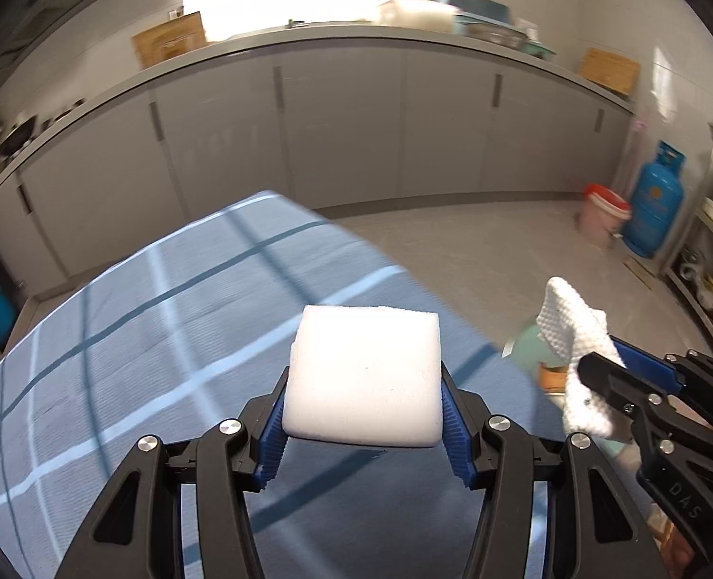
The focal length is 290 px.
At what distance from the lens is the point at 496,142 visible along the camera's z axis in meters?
1.048

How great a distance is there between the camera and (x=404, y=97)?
861mm

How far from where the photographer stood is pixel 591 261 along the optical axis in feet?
3.310

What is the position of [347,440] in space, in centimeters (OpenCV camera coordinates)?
(-0.3, 4.9, 8.6)

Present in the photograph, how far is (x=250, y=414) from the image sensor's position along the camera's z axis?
0.084 meters

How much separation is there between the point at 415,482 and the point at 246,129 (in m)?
1.021

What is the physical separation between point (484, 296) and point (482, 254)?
0.216 m

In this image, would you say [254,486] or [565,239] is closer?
[254,486]

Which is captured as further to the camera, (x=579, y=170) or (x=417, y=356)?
(x=579, y=170)

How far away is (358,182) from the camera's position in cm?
107.5

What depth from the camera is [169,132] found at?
734mm

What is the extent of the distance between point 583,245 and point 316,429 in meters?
1.514

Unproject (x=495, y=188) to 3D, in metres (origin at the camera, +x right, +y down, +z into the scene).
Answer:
(0.657, -0.486, 1.221)

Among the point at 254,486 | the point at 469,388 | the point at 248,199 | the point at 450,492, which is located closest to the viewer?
the point at 254,486

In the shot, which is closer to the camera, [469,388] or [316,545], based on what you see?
[316,545]

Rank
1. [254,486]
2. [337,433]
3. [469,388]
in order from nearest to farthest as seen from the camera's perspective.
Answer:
1. [254,486]
2. [337,433]
3. [469,388]

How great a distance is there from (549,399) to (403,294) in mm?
134

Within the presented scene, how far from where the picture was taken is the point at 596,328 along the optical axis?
11.5 centimetres

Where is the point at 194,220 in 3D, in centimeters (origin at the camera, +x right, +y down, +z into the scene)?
(-63.0, -27.2, 99.5)

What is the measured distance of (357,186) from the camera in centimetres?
108.9

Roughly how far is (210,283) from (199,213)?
0.926 metres

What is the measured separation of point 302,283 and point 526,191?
1472mm

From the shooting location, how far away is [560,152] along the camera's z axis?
1.119m
